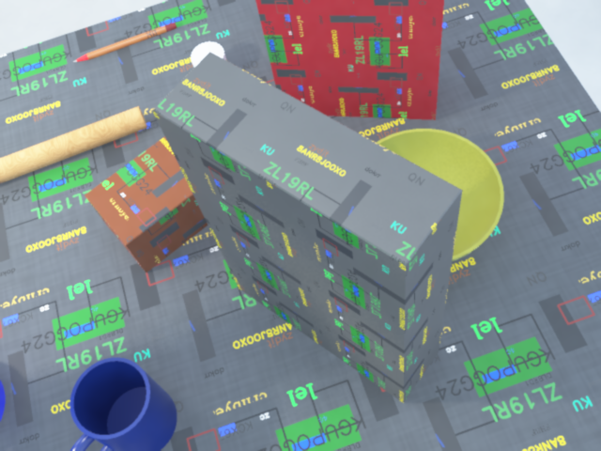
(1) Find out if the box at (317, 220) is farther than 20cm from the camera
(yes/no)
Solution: yes
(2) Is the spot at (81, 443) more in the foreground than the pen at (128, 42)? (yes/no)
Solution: yes
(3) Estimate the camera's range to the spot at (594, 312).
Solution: about 65.1cm
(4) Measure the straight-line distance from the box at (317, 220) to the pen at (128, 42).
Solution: about 53.5cm
